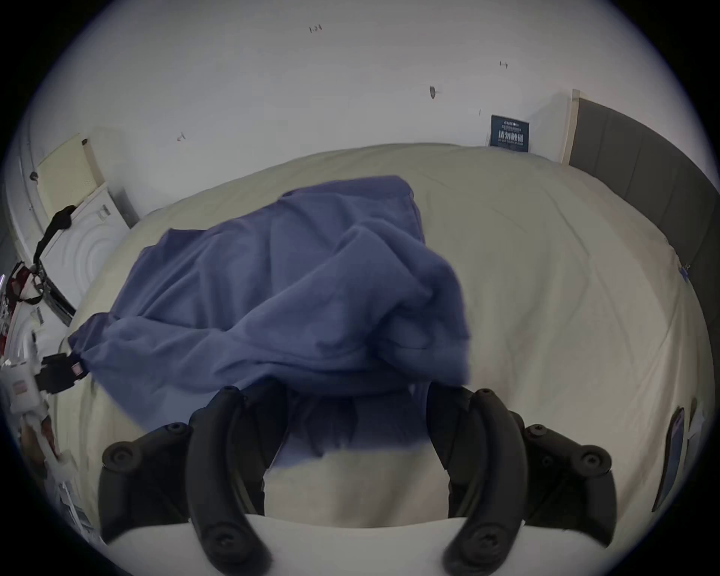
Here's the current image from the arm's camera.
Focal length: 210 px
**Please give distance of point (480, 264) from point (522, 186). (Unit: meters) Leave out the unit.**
0.285

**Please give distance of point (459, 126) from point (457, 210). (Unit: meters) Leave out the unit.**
0.579

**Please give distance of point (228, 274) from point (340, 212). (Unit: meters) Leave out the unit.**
0.112

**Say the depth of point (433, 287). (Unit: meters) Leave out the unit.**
0.088

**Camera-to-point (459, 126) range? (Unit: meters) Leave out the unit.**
0.548

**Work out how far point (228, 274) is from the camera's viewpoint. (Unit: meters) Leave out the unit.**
0.165

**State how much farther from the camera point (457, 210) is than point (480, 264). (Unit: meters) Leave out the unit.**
0.068

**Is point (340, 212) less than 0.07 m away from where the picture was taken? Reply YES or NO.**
NO

